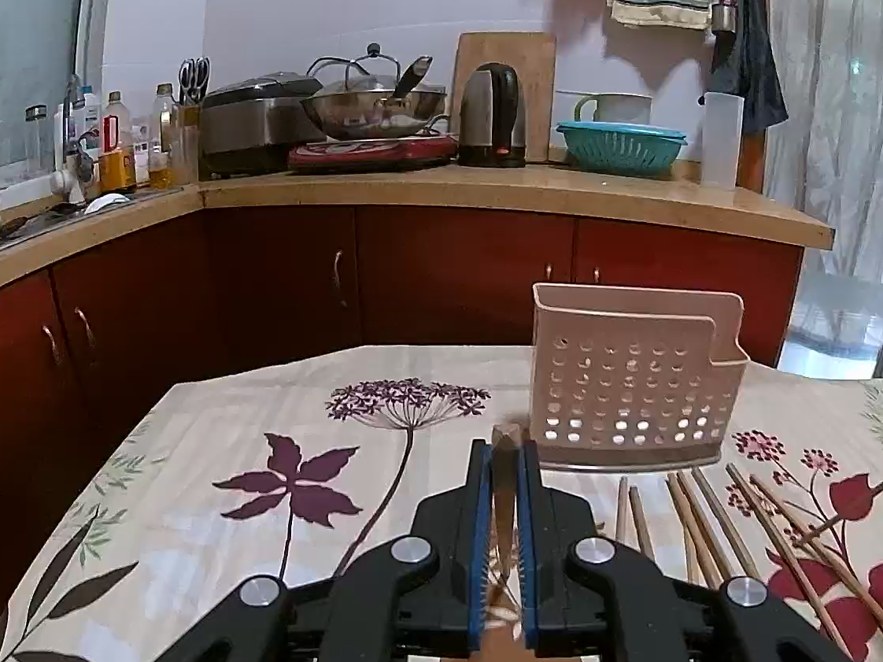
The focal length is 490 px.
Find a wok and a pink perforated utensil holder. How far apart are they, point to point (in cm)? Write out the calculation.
Wok: at (371, 104), depth ≈ 85.3 cm
Pink perforated utensil holder: at (635, 399), depth ≈ 37.5 cm
Difference in the image plane ≈ 62.5 cm
Depth difference = 85.3 - 37.5 = 47.8 cm
Total distance = sqrt(difference in the image plane^2 + depth difference^2) = sqrt(62.5^2 + 47.8^2) = 78.7 cm
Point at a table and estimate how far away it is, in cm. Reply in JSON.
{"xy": [190, 458], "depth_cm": 37.4}
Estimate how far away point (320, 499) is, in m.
0.352
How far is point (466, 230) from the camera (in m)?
0.744
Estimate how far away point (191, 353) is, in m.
0.824
